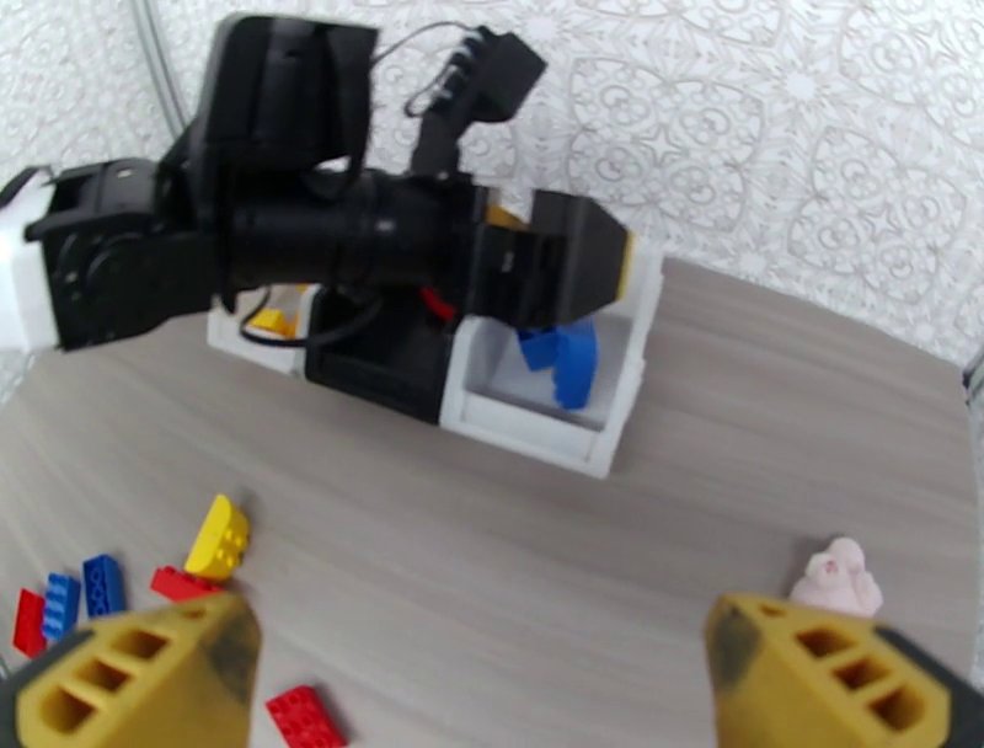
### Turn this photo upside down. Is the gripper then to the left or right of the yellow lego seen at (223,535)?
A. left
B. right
A

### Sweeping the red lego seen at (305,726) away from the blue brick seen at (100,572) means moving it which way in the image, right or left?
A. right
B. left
A

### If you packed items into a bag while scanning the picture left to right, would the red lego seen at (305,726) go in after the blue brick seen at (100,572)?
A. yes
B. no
A

